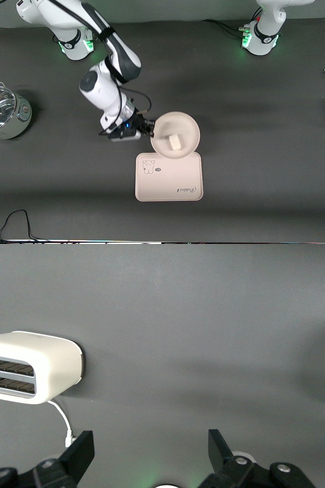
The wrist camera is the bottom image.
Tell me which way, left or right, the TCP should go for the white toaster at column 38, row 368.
Left

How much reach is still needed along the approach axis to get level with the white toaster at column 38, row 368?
24.9cm

